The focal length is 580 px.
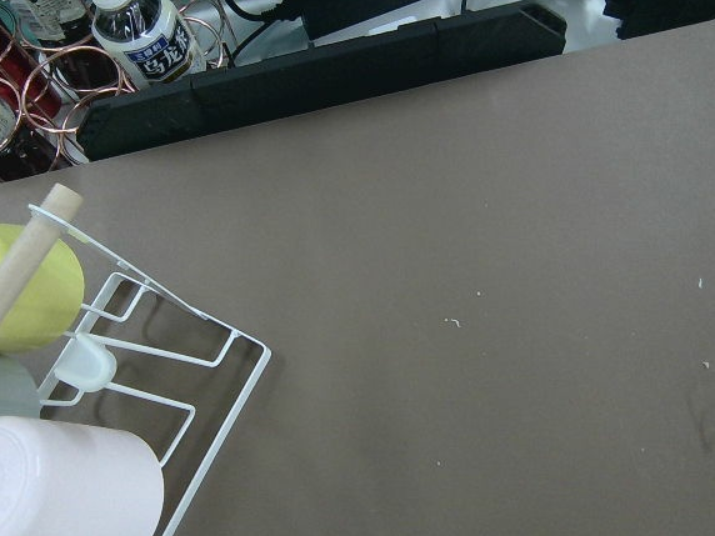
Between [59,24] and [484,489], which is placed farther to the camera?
[59,24]

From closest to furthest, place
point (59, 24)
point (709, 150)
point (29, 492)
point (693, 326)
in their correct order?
point (29, 492)
point (693, 326)
point (709, 150)
point (59, 24)

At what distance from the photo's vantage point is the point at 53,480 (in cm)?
23.2

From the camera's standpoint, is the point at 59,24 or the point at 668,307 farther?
the point at 59,24

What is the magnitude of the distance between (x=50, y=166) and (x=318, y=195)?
25.8cm

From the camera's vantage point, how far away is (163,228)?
439 millimetres

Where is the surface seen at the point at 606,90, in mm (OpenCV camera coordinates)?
(191, -136, 443)

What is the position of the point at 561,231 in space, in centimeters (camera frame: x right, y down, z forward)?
(14.4, -2.6, 40.8)

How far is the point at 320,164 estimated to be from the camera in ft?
1.461

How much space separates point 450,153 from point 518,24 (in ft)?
0.347

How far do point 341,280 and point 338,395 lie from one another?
0.263 ft

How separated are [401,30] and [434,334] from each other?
0.220 meters

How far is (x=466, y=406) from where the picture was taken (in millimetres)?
375

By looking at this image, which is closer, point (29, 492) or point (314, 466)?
point (29, 492)

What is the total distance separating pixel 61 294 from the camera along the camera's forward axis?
0.323m

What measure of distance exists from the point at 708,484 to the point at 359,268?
0.254m

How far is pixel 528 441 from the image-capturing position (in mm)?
364

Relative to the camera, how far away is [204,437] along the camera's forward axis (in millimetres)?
383

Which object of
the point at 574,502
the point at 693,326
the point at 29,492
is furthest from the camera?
the point at 693,326

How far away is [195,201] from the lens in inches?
17.50

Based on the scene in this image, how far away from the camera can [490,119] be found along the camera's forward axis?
17.48 inches

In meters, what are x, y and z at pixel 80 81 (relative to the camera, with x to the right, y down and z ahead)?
(-0.262, -0.176, 0.549)

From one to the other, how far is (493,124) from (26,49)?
16.81 inches
